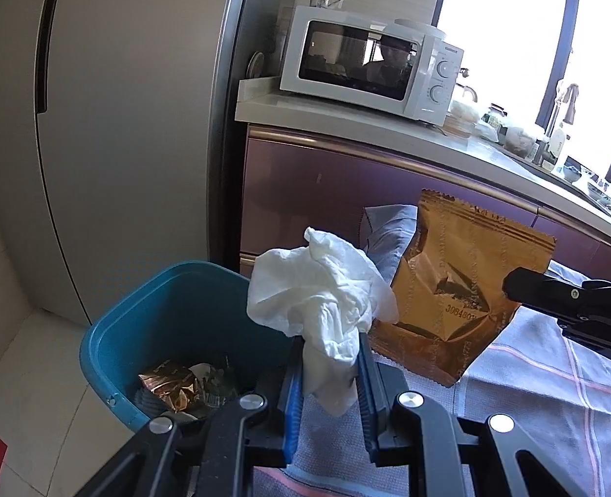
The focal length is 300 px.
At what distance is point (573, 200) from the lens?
572 millimetres

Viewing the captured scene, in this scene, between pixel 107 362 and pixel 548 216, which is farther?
pixel 548 216

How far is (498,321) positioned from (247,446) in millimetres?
149

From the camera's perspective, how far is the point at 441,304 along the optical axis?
161 millimetres

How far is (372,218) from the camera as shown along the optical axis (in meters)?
0.481

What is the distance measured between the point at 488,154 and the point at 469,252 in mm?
704

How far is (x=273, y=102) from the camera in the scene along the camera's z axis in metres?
0.586

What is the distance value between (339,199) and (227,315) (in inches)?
15.17

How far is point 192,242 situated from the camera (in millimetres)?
634

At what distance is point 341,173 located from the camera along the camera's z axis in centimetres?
61.3

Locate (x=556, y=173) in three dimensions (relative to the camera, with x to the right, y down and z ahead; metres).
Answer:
(1.113, -0.362, 0.977)

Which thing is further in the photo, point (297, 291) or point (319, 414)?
point (319, 414)

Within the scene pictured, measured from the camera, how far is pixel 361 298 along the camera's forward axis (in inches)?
4.70

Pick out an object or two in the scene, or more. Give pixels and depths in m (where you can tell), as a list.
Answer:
- counter [472, 146]
- fridge [130, 122]: 0.486 m
- microwave [370, 63]: 0.650 m
- lilac checked cloth [546, 391]: 0.185 m
- gold snack wrapper [463, 288]: 0.156 m
- blue trash bin [130, 323]: 0.285 m

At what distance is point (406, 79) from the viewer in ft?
2.129

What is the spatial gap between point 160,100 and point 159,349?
42.8 centimetres

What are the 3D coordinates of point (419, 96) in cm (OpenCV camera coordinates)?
(28.0, -39.2, 65.9)

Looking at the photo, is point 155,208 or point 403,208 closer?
point 403,208
